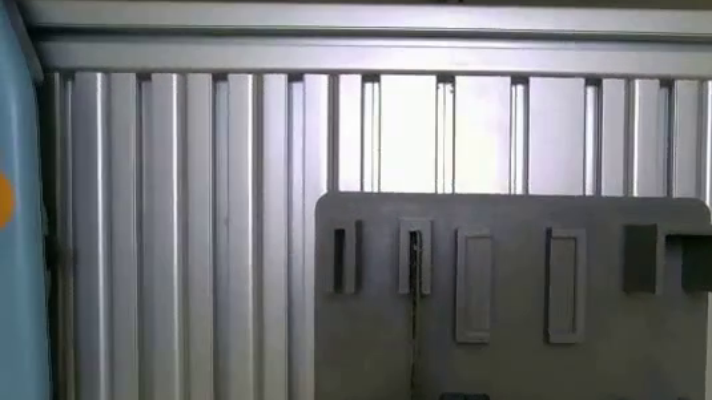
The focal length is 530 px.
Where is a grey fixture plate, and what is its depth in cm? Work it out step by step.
Location: (539, 330)
Edges: (316, 323), (706, 327)
Apparent span = sqrt((706 - 316)^2 + (327 - 323)^2) = 390 px
Actual span: about 20.6 cm
Distance from the camera = focal length * actual span / apparent span = 530 * 20.6 / 390 = 28.0 cm
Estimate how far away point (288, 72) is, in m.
0.277
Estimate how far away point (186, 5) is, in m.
0.273
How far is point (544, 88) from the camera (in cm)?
27.9
